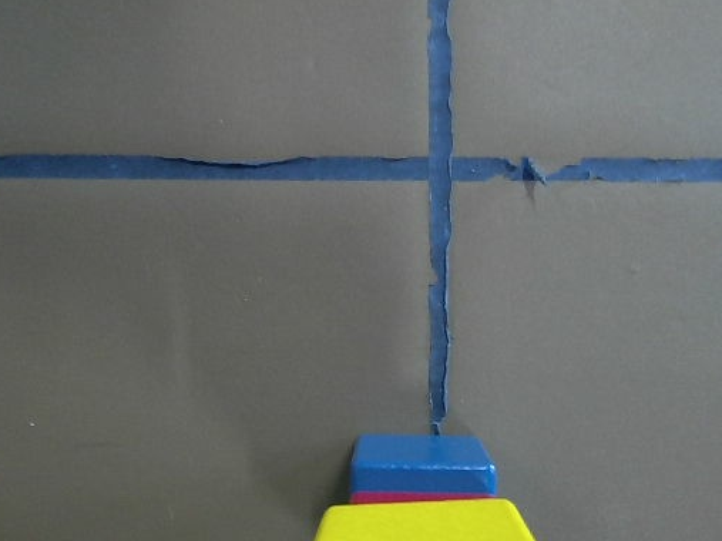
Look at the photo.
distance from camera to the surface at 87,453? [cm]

27.7

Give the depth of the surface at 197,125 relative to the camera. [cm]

28.0

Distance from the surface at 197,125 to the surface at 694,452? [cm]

24.7

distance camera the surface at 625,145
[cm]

27.2

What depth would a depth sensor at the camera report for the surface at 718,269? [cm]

26.8

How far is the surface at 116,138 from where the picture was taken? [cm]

28.1

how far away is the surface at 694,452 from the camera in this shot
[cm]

26.6

